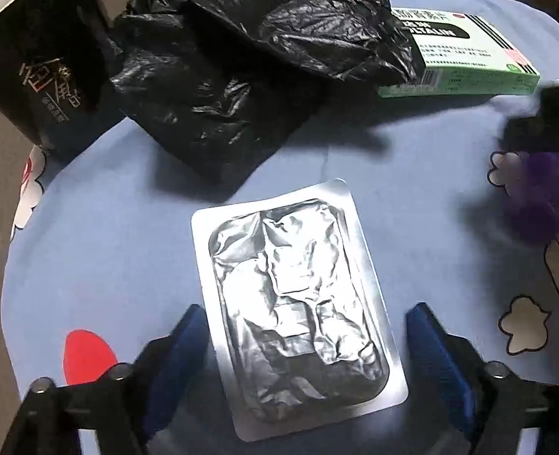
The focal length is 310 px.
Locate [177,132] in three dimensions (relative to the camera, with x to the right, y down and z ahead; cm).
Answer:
(-3.8, -3.4, 10.4)

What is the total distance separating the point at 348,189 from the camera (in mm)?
133

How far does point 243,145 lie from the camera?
114 mm

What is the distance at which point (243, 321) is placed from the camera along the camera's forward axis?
11.6cm

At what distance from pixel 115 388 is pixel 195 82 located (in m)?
0.102

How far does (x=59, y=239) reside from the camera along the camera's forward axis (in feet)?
0.449

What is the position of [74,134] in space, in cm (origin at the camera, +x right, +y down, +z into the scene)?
(-11.5, -5.1, 13.8)

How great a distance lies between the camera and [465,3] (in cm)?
17.8

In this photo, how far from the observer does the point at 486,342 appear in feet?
0.334

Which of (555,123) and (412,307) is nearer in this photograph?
(555,123)

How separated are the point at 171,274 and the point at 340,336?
7.5 cm

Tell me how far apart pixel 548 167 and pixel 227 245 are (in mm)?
181

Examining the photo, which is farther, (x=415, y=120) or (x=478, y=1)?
(x=478, y=1)

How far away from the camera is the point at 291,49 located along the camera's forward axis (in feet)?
0.319

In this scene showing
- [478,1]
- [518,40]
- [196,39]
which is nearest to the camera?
[196,39]

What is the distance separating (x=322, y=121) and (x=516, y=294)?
12.7 centimetres

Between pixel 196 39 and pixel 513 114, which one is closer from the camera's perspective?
pixel 196 39

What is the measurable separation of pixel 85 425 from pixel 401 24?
177mm

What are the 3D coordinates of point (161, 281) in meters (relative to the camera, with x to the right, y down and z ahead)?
(-0.051, 0.023, 0.125)

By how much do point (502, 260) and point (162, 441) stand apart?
0.171 metres

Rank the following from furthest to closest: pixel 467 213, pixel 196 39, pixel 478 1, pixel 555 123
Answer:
pixel 478 1 → pixel 467 213 → pixel 196 39 → pixel 555 123

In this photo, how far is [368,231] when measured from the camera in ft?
0.414

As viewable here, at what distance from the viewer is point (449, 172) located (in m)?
0.132
